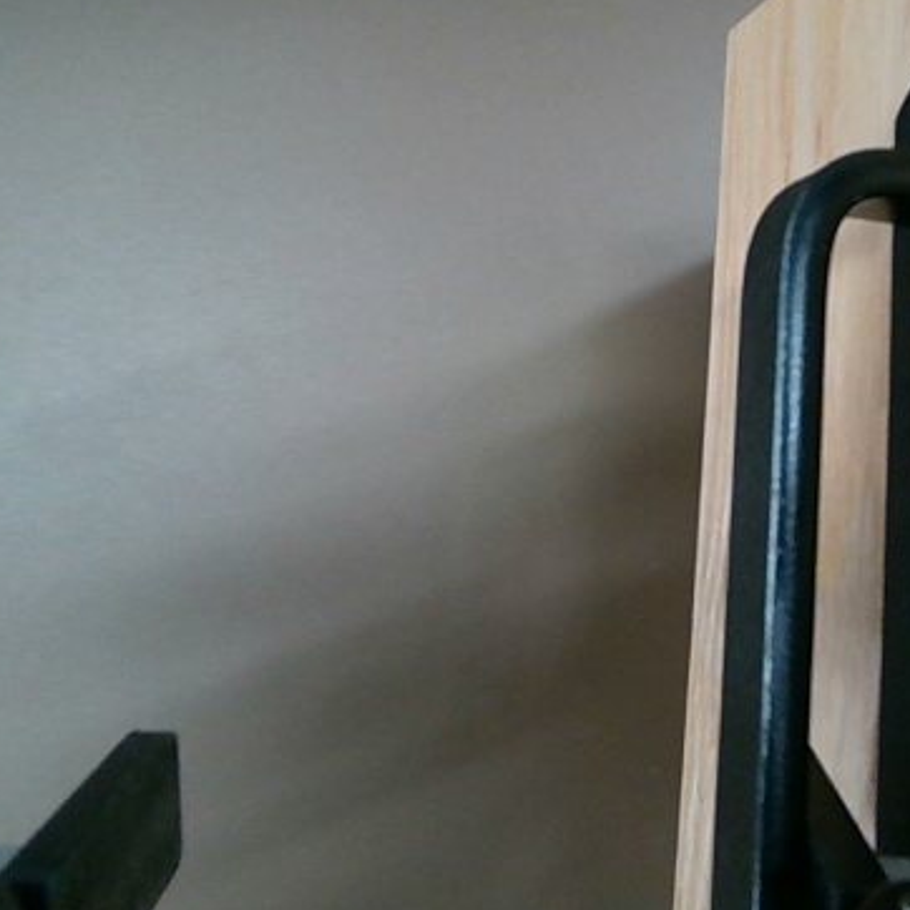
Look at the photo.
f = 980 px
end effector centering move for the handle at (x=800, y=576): Right 4.6 cm, then up 3.5 cm.
